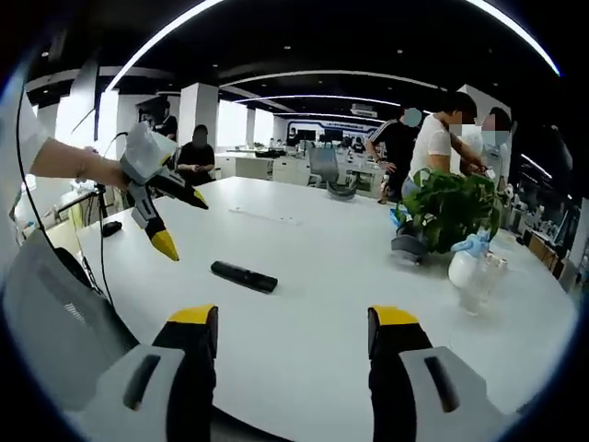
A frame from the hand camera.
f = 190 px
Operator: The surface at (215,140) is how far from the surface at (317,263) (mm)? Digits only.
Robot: 5344
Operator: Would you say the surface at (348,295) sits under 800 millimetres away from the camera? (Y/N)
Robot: Y.
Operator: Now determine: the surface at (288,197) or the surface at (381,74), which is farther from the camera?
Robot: surface at (381,74)
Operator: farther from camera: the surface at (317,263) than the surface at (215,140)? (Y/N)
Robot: N.
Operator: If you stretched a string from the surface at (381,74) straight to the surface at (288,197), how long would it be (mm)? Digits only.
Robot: 3989
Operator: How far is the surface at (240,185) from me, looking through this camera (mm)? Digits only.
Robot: 1167
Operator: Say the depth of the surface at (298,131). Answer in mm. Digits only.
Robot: 5404
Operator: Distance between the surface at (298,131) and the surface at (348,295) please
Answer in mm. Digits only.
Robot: 5794
